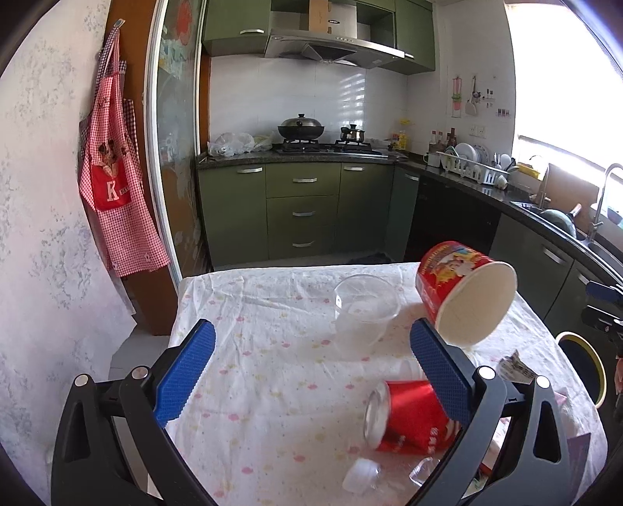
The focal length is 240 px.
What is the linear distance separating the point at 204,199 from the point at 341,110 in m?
1.29

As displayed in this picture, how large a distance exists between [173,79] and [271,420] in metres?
1.23

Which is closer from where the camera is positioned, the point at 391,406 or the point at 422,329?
the point at 422,329

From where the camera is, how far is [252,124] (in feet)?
5.22

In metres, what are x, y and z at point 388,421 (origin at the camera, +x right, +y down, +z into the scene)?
(0.059, 0.123, 0.141)

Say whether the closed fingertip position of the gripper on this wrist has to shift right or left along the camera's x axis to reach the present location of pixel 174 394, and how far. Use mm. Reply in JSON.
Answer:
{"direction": "left", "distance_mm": 48}

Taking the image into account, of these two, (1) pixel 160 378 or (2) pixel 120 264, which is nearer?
(1) pixel 160 378

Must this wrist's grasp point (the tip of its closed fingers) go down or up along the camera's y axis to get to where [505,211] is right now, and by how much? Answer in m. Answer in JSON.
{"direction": "up", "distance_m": 0.220}

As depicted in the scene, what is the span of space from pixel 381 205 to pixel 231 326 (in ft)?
4.94

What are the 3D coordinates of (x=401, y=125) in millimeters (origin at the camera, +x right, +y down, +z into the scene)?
(836, -1187, 1822)

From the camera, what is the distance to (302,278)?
36.0 cm

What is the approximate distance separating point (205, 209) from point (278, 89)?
42.52 inches

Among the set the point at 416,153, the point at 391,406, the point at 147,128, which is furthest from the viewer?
the point at 416,153

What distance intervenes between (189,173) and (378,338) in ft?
4.14

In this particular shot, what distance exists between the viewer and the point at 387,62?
4.248 ft

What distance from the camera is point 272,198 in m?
1.41

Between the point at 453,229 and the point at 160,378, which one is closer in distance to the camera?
the point at 160,378

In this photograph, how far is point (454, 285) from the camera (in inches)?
9.03

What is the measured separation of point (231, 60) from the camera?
4.236 ft

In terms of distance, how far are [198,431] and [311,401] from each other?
0.12 metres

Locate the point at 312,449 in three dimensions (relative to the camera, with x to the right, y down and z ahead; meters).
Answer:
(0.003, 0.176, 0.167)

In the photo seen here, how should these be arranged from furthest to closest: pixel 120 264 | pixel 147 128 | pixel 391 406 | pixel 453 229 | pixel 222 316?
pixel 453 229
pixel 120 264
pixel 147 128
pixel 222 316
pixel 391 406

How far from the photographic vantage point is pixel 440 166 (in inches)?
53.73

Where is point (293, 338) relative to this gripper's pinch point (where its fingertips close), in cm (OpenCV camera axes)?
(-1.9, 6.8, 15.7)

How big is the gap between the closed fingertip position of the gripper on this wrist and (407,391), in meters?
0.11

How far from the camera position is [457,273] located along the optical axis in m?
0.24

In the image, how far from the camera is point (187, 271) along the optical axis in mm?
1034
